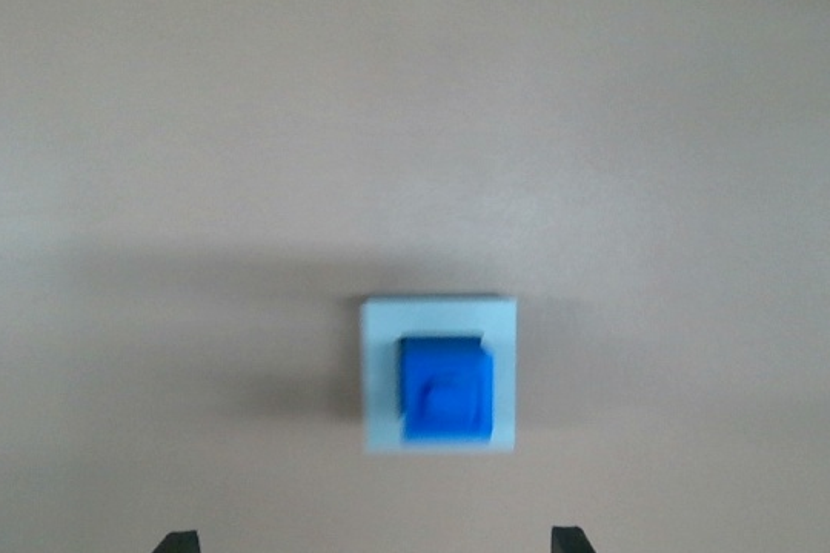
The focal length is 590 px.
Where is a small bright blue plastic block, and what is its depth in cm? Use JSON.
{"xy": [448, 372], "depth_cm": 33.3}
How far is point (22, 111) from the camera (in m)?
0.412
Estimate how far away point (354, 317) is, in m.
0.432
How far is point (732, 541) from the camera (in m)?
0.451
